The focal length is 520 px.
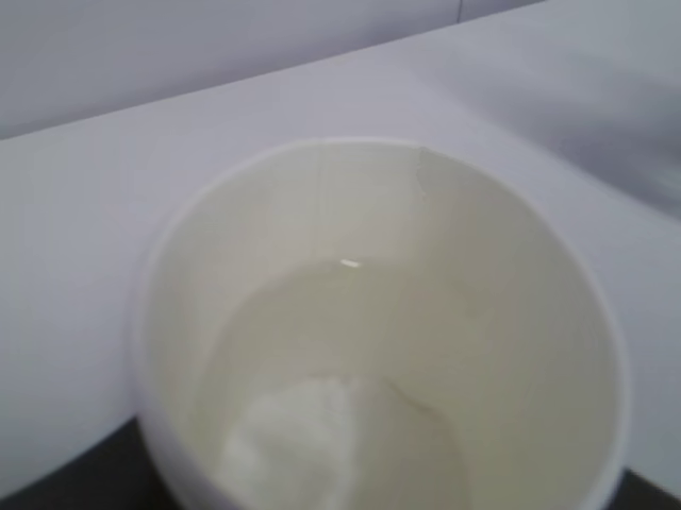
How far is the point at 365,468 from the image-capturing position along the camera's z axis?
0.135 meters

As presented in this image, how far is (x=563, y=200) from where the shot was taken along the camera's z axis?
0.783 feet

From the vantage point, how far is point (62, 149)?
25.0 cm

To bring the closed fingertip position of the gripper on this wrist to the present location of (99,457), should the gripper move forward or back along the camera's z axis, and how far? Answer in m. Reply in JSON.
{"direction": "back", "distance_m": 0.045}

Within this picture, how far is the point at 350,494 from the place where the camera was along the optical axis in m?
0.131

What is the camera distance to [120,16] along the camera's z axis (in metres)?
0.269

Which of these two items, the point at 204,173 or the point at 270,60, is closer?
the point at 204,173

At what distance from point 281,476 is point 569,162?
20.9 cm

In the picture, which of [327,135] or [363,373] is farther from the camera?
[327,135]

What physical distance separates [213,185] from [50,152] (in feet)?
0.282

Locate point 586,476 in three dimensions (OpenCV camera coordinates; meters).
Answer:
(0.034, 0.033, 0.074)

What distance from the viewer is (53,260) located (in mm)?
194

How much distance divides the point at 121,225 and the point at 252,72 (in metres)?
0.163

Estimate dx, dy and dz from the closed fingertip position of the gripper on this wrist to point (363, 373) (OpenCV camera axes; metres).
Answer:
(0.004, 0.007, 0.027)

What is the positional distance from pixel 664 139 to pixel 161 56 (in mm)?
279

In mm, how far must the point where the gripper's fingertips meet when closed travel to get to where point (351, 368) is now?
26

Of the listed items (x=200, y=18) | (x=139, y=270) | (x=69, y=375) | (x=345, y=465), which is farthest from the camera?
(x=200, y=18)

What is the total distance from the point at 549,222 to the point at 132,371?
0.173 meters

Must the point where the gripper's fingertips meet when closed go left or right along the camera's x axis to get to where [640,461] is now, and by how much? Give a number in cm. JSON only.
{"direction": "right", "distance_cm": 8.0}

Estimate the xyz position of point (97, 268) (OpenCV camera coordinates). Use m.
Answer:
(-0.089, 0.011, 0.192)

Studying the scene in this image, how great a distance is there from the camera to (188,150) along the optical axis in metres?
0.256

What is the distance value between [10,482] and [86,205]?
0.117 meters

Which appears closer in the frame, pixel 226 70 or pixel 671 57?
pixel 226 70

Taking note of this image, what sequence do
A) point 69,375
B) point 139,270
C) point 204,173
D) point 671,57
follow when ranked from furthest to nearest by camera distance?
point 671,57
point 204,173
point 139,270
point 69,375

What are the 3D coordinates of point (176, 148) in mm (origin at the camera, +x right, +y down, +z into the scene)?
(-80, -44, 257)

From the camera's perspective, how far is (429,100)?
1.016 feet

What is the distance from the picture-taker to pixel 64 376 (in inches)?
6.19
